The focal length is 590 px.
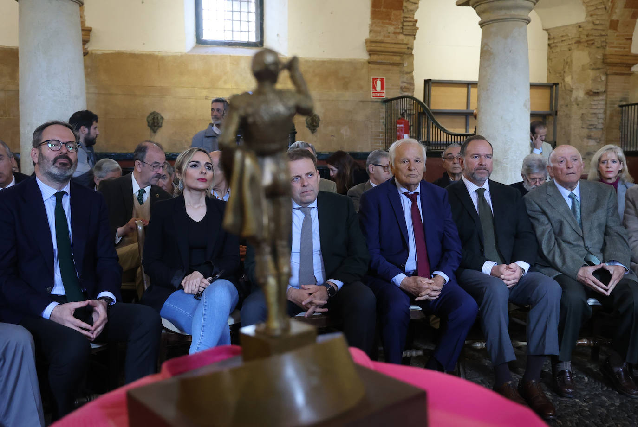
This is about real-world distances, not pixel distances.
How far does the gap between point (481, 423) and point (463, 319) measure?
2109 millimetres

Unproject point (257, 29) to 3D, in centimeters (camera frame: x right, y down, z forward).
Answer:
(-125, -372, 1180)

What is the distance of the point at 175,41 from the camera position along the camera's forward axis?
429 inches

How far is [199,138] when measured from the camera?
749 cm

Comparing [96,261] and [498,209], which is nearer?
[96,261]

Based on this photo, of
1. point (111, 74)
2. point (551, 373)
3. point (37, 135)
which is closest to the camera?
point (37, 135)

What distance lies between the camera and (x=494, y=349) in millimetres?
3416

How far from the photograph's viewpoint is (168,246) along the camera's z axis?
3.51m

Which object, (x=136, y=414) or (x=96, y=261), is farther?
(x=96, y=261)

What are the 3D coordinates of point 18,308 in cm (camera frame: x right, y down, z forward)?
(-147, 47, 287)

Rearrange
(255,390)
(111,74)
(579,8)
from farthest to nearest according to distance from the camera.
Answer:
(579,8)
(111,74)
(255,390)

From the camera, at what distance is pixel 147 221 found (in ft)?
13.9

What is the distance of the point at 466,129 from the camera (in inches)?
553

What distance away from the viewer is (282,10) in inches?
455

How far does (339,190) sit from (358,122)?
596cm

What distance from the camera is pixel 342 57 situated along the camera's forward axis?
11.7 m

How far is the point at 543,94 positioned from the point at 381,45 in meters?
5.06

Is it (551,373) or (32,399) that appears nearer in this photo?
(32,399)

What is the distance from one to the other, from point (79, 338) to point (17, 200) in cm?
82

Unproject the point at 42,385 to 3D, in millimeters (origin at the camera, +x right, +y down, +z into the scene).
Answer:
(-1504, 935, 3180)

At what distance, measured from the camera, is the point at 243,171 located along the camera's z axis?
4.06ft

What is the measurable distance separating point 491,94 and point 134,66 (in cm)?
661

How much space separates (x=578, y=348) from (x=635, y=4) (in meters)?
11.7
